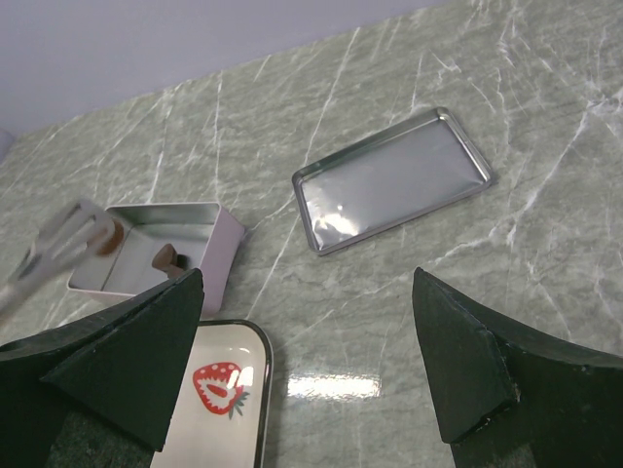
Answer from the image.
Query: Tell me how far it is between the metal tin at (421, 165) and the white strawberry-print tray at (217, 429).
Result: 32.6 cm.
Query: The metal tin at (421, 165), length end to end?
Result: 19.7 cm.
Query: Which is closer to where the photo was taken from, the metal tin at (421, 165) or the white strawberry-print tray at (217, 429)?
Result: The white strawberry-print tray.
